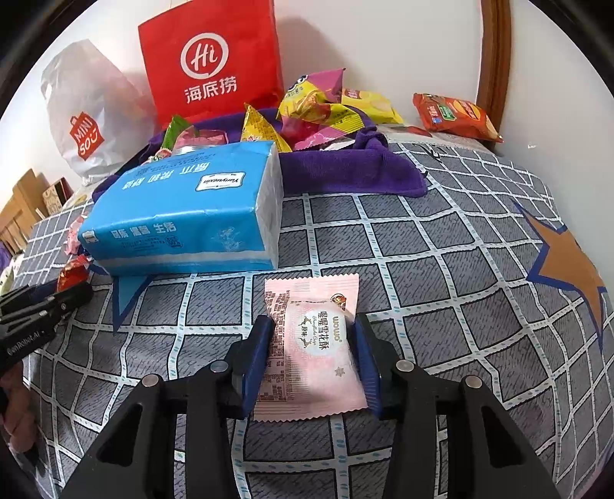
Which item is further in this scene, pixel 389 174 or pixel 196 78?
pixel 196 78

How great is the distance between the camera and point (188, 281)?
144mm

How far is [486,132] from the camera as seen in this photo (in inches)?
12.69

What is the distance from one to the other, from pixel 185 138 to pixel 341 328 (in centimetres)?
24.0

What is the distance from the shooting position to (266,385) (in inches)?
3.66

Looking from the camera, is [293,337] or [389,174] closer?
[293,337]

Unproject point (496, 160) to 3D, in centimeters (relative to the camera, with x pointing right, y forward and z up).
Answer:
(28.4, 25.7, 15.6)

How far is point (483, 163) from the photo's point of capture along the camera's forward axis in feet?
0.806

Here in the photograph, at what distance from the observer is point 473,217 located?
17.2cm

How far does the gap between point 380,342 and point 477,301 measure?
0.083 meters

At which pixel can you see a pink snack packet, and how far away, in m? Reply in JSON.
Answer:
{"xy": [311, 346], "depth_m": 0.101}

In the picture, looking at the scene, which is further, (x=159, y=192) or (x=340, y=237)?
(x=340, y=237)

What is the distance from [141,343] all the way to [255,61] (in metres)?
0.372

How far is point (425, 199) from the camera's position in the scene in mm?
190

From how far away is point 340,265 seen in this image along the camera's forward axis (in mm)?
147

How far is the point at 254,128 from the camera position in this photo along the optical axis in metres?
0.196

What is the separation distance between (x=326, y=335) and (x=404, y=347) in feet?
0.141

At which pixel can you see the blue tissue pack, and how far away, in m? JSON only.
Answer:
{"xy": [184, 211], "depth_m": 0.107}

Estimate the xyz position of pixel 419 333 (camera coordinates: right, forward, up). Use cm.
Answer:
(5.8, 11.4, -3.9)
